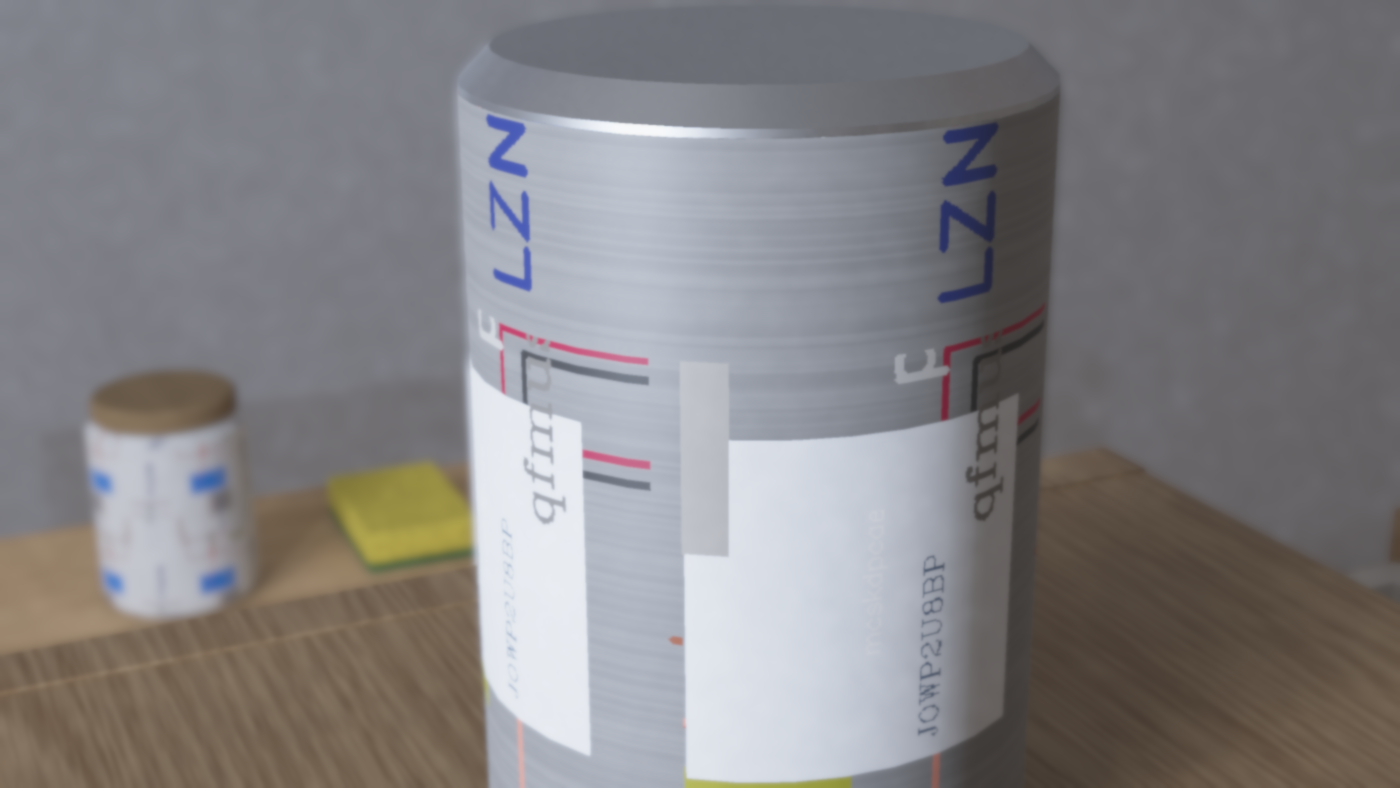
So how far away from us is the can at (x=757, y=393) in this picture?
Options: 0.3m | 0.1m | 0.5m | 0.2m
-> 0.2m
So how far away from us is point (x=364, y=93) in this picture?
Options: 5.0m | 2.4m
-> 2.4m
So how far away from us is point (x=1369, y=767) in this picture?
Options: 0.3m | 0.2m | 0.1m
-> 0.3m
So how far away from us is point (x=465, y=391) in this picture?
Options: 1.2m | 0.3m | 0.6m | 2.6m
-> 2.6m
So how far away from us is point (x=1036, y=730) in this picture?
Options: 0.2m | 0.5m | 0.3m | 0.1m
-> 0.3m
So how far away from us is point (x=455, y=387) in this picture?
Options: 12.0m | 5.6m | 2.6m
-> 2.6m
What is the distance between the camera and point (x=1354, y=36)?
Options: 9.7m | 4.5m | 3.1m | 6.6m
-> 3.1m
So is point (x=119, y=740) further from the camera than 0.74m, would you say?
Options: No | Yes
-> No
